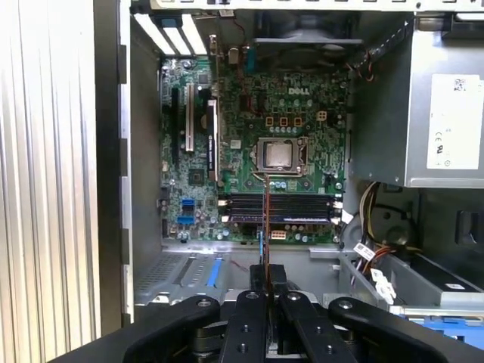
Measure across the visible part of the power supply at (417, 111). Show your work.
True size ≈ 13.8 cm
Edges: (416, 187), (419, 19)
Size in pixels = √((419 − 416)² + (187 − 19)²) = 168 px
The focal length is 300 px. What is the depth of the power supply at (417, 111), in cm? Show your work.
Depth = focal length × true size / size in pixels = 300 × 13.8 / 168 = 24.6 cm
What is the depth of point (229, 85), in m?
0.392
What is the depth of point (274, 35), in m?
0.253
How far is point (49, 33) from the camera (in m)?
0.406
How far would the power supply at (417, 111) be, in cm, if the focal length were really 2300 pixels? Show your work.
Depth = focal length × true size / size in pixels = 2300 × 13.8 / 168 = 188.9 cm
